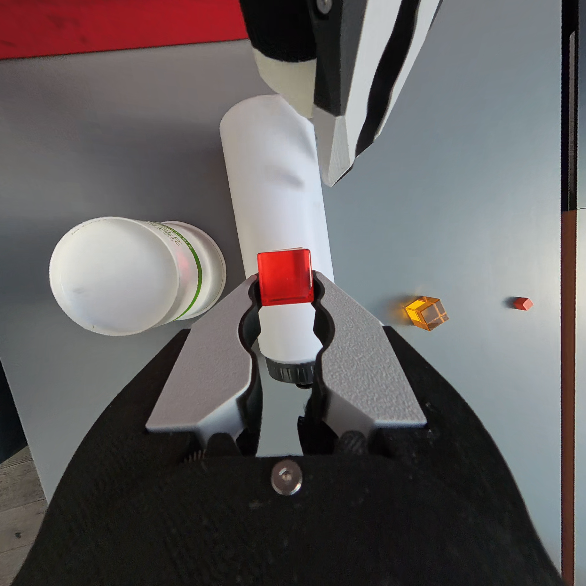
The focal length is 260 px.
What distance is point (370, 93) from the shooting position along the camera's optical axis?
0.471 ft

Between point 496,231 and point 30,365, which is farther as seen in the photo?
point 496,231

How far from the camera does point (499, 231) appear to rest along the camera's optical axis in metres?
0.285

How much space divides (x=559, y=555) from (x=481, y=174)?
1.689 ft

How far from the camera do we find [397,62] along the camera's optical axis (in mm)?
127

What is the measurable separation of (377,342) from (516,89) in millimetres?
351

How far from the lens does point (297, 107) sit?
13.1 centimetres

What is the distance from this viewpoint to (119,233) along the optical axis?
133mm

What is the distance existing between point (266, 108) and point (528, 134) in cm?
29.4

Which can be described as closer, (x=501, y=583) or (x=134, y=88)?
(x=501, y=583)

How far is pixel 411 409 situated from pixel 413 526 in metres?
0.027

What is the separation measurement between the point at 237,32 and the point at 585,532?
0.716m

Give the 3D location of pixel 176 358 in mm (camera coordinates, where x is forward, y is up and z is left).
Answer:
(81, -21, 37)

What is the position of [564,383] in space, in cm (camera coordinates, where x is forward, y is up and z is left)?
(32.3, -11.4, -34.1)

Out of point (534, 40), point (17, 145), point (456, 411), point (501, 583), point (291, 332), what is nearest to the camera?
point (501, 583)

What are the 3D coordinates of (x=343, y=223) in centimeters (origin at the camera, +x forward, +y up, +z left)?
(25.9, 6.9, -5.0)

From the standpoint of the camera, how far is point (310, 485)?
0.048 meters

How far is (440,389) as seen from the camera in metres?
0.071

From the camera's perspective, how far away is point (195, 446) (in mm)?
61

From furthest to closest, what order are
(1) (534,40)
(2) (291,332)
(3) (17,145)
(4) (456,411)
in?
(1) (534,40), (3) (17,145), (2) (291,332), (4) (456,411)

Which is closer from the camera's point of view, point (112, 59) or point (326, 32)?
point (326, 32)

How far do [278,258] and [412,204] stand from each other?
8.36 inches

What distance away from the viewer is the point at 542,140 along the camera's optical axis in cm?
28.0
